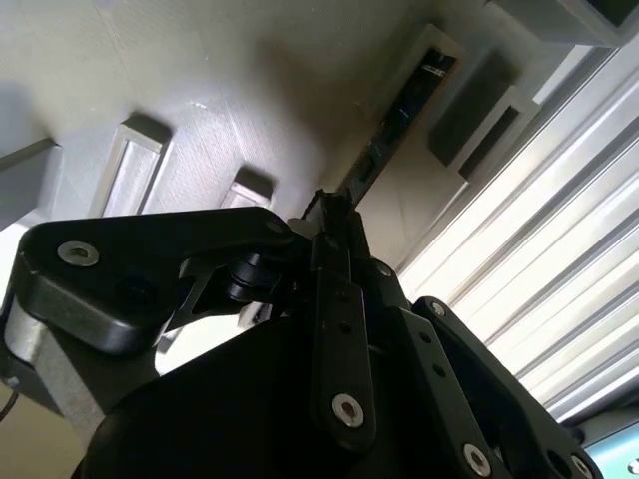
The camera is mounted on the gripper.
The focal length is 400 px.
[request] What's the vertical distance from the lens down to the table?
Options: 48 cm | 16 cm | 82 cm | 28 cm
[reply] 16 cm
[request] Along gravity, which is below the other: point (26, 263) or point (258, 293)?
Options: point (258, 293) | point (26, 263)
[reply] point (258, 293)
